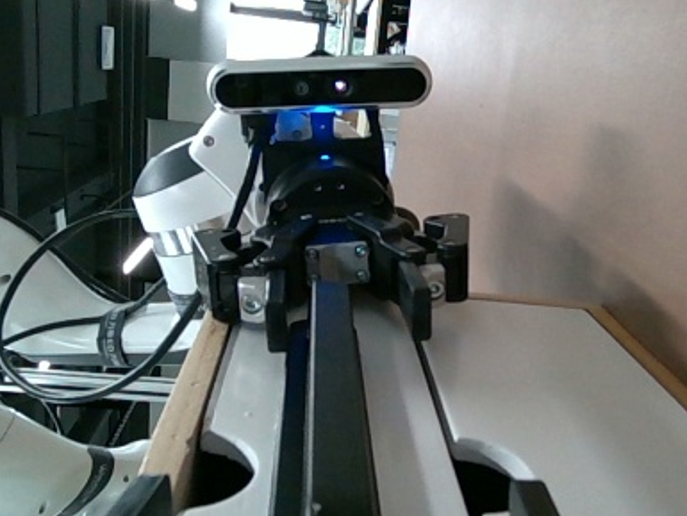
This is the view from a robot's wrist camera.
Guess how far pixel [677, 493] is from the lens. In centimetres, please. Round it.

20

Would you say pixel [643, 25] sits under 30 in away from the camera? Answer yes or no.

yes

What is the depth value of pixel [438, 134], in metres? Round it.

0.92

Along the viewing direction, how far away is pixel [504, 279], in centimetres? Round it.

56

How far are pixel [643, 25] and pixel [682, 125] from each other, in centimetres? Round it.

8

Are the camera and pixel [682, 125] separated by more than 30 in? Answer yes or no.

no

